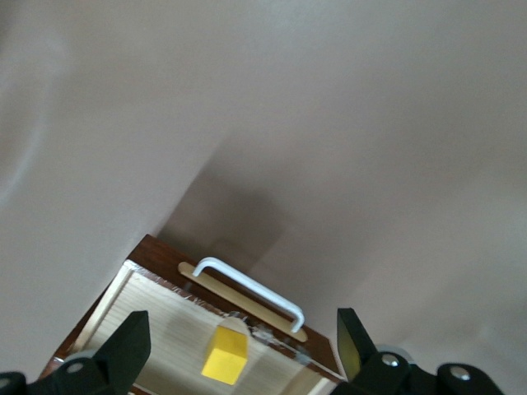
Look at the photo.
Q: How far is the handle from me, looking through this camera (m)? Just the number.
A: 0.407
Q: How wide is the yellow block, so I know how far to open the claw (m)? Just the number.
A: 0.054
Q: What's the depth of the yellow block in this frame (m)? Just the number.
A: 0.429
